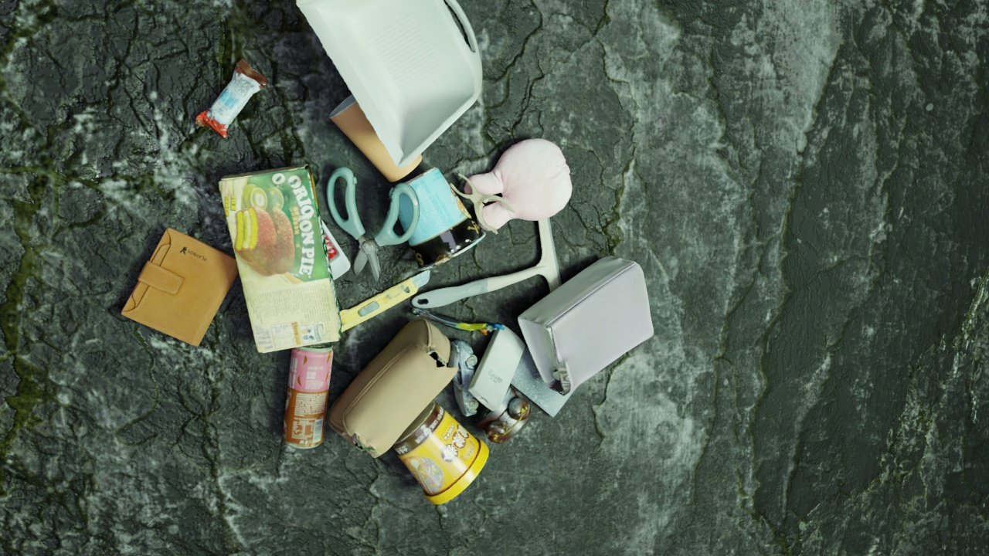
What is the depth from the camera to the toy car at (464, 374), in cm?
108.7
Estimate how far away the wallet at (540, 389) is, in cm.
115.6
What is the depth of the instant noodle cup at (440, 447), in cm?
106.4
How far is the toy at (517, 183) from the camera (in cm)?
106.1
